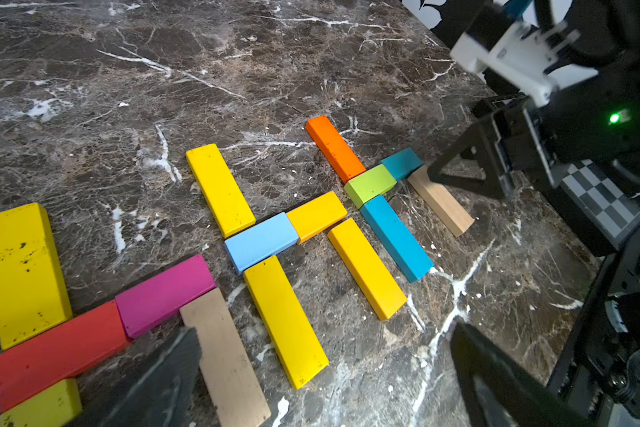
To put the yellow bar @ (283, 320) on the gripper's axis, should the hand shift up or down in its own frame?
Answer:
down
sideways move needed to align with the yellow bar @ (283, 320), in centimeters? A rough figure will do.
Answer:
left 3 centimeters
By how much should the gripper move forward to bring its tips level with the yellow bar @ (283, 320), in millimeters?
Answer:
~78 millimeters
